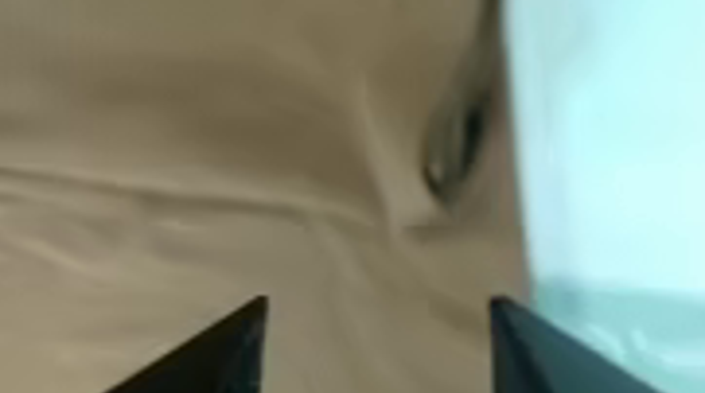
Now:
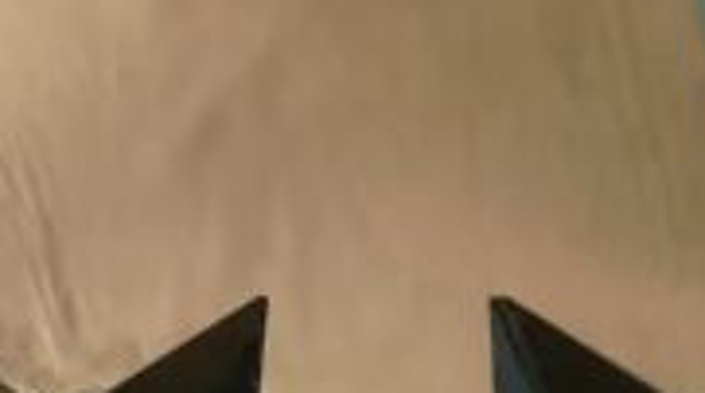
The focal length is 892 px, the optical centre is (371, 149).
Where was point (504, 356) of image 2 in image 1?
on the gripper
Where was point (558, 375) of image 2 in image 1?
on the gripper
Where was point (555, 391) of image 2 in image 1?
on the gripper
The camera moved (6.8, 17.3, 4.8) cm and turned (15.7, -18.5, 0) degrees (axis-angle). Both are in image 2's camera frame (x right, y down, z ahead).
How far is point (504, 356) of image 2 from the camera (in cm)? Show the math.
Same point in image 1: it moves with the camera, so can't triangulate
Estimated depth ≈ 18.0 cm
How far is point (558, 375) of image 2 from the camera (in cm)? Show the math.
Same point in image 1: it moves with the camera, so can't triangulate
Estimated depth ≈ 15.1 cm
